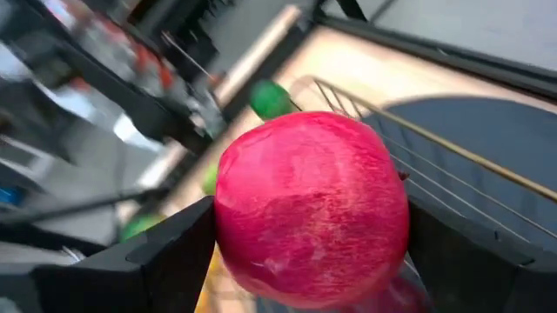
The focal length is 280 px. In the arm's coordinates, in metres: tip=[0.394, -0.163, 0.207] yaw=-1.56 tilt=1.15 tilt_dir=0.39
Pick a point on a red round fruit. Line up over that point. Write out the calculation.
Red round fruit: at (312, 204)
Going straight down, the gripper lands at: (306, 206)
Gap right in the picture ~ 0.014 m
Gap up in the picture ~ -0.012 m
Picture right, in the arm's axes = (cos(yaw), sin(yaw)) = (cos(-1.56), sin(-1.56)) = (0.011, -1.000)
Picture up, in the arm's axes = (-sin(yaw), cos(yaw)) = (1.000, 0.011)
Move = gap right * picture right + gap up * picture up = 0.014 * (0.011, -1.000) + (-0.012) * (1.000, 0.011) = (-0.012, -0.014) m
New position = tip + move = (0.394, -0.163) + (-0.012, -0.014) = (0.382, -0.177) m
Distance to move = sqrt((-0.012)**2 + (-0.014)**2) = 0.018 m
Lined up before moving (within 0.02 m)? 0.018 < 0.02, so yes
